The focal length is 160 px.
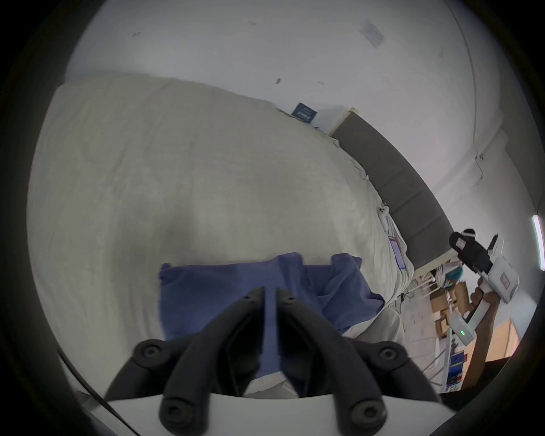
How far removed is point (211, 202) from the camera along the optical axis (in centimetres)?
25.5

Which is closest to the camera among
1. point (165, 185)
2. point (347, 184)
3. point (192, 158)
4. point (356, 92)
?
point (165, 185)

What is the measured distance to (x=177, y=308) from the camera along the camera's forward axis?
0.138 m

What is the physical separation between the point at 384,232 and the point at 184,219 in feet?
2.445

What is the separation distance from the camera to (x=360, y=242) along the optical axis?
1.495 ft

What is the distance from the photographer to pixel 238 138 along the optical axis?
1.322 feet

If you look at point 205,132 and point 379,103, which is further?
point 379,103

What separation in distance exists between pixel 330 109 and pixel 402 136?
112.0cm

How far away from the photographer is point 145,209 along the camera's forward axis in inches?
7.28

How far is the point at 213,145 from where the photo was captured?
337mm

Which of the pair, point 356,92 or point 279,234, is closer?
point 279,234

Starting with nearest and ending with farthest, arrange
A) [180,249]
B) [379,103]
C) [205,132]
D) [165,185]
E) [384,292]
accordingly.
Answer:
[180,249], [165,185], [205,132], [384,292], [379,103]

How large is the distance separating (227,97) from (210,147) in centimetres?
49.8

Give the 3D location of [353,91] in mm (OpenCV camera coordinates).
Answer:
(624, -986, 892)

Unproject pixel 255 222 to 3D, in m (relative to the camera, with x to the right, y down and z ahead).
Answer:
(-0.031, 0.007, 0.285)

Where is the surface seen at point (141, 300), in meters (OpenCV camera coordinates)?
(-0.152, 0.094, 0.128)

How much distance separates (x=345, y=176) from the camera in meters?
0.680

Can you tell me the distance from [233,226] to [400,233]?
0.818 m

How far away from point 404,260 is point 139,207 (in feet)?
3.055

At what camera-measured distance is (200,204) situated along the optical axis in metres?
0.242

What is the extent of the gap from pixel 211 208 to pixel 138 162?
0.544 feet

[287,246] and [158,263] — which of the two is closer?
[158,263]

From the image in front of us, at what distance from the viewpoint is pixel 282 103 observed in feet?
3.050
